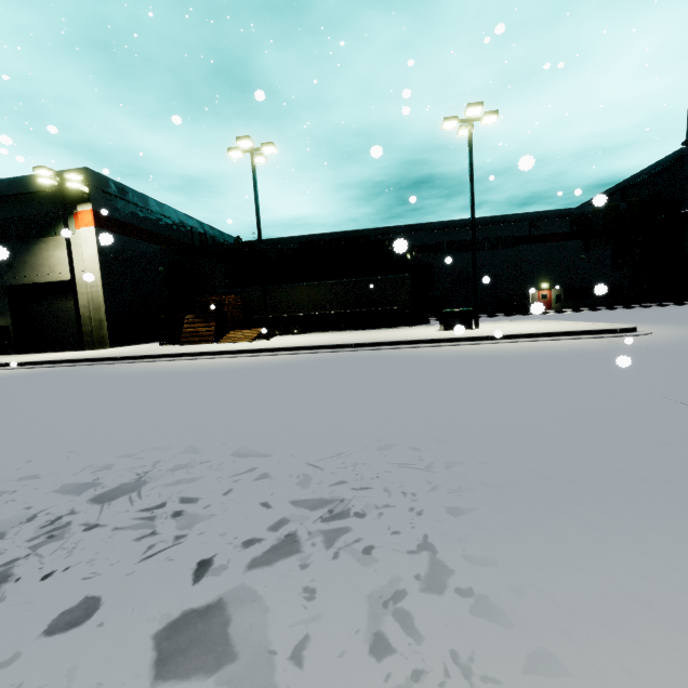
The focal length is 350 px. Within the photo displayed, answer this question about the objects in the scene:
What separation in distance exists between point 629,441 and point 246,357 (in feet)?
39.2

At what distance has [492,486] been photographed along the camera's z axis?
8.63 feet

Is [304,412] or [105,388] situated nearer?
[304,412]

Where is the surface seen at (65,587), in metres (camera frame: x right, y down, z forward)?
(-1.49, 1.31, 1.86)

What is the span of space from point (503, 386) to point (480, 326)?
45.7 feet

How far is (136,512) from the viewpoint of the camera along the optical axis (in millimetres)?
2576

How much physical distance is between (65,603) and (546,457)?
3458 mm

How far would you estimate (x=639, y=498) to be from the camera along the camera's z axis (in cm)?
231

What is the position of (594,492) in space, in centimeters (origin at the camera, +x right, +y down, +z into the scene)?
(175, 104, 242)

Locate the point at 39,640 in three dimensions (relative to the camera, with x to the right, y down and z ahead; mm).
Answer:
(-1371, 1338, 1562)

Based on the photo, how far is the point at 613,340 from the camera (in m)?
10.9

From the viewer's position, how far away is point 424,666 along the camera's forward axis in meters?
1.32

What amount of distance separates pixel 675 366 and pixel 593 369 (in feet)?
4.70

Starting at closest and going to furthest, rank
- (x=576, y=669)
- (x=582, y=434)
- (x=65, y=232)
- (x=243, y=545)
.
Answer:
(x=576, y=669), (x=243, y=545), (x=582, y=434), (x=65, y=232)

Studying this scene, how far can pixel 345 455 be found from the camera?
3.34 meters

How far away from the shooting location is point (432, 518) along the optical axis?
2.25m

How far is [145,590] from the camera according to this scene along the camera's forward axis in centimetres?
181

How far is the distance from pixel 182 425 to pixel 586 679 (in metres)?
4.67

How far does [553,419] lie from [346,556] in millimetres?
3162

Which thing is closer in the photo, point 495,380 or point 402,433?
point 402,433

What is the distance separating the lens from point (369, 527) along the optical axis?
87.5 inches

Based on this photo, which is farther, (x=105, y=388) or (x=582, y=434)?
(x=105, y=388)

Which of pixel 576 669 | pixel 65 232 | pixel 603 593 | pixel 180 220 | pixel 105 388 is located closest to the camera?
pixel 576 669
